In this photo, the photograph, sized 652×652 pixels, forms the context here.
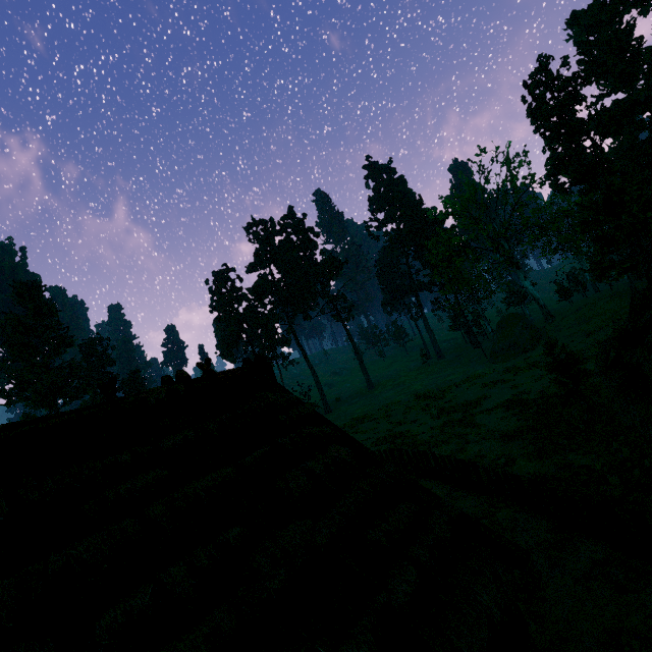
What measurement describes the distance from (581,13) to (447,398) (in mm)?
64219

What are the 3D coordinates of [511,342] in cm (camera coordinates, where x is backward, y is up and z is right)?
(-3859, -199, 2201)

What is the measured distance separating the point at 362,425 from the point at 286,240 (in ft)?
134

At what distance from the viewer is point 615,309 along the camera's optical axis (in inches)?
1233

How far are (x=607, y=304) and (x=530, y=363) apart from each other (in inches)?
423

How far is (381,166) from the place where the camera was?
212 feet

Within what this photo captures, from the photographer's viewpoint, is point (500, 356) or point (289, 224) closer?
point (500, 356)

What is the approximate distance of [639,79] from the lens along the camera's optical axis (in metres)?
50.2

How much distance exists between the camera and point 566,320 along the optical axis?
121 ft

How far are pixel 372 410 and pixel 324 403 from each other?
611 inches

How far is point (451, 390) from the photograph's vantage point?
32.5 meters

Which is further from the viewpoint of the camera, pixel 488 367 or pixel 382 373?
pixel 382 373

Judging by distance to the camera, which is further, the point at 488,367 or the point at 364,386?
the point at 364,386

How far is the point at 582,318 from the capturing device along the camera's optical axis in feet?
113

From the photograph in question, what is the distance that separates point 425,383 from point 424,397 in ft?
31.4

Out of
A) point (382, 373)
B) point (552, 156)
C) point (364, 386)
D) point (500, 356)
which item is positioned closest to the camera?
point (552, 156)

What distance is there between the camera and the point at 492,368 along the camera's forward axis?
36.7 m

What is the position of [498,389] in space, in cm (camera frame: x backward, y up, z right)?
(-2677, -523, 1418)

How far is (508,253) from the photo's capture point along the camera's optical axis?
3950 centimetres

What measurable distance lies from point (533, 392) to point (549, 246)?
43.4 meters

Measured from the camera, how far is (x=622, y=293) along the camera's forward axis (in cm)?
3331

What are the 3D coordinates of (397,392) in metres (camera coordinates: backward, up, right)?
(-44.31, -9.07, 9.76)

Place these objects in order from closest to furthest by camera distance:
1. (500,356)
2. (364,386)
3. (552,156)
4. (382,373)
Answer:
(552,156) → (500,356) → (364,386) → (382,373)
